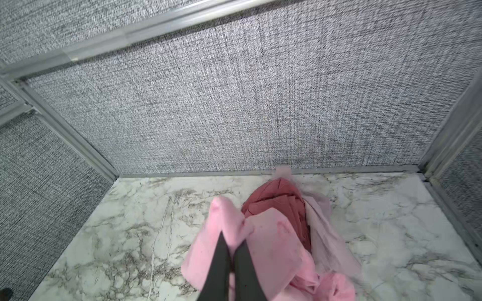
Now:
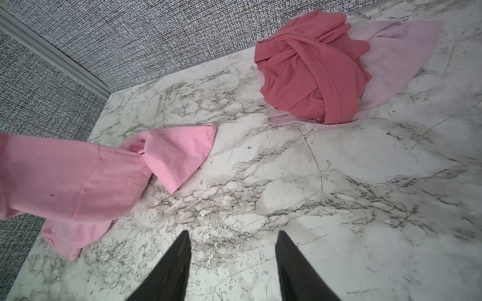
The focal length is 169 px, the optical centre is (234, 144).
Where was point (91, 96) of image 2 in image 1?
[98, 178]
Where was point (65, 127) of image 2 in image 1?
[64, 210]
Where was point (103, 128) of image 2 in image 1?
[103, 216]
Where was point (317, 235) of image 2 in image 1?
out of view
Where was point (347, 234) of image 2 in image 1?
out of view
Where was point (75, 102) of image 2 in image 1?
[82, 184]
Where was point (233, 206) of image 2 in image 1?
out of view
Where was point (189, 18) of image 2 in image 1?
[207, 147]
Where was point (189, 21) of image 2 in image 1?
[206, 148]
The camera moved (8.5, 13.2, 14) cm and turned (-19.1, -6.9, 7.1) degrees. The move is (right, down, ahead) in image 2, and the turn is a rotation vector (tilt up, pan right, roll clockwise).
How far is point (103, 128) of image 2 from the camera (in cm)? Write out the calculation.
Match in image 1: (103, 216)
Lens distortion: small, but non-square pixels can throw off triangulation
Depth ≈ 61.3 cm
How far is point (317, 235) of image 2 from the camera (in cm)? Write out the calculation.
Match in image 1: out of view, so can't triangulate
Depth ≈ 22.6 cm
